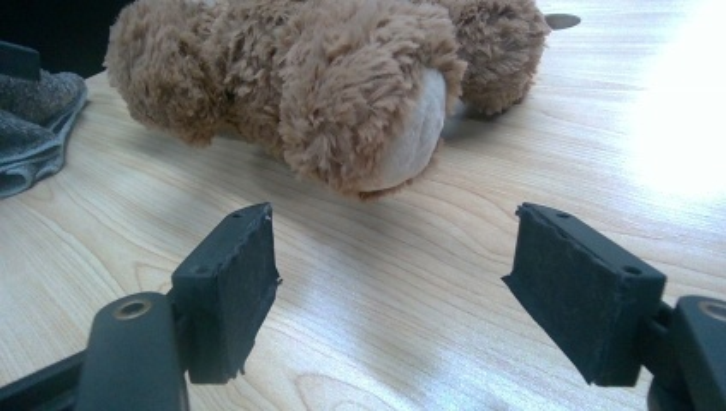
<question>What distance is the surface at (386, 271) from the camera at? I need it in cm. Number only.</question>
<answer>17.8</answer>
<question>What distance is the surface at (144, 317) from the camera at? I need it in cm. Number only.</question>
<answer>6.0</answer>
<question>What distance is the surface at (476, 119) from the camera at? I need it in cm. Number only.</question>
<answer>26.6</answer>
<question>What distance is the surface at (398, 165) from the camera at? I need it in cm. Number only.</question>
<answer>15.2</answer>
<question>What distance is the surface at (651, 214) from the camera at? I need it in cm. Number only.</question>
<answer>17.3</answer>
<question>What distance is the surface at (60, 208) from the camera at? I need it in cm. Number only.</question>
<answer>27.6</answer>
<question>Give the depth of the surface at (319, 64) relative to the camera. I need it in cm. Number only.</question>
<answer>15.0</answer>
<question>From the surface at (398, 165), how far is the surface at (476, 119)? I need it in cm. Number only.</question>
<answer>14.0</answer>
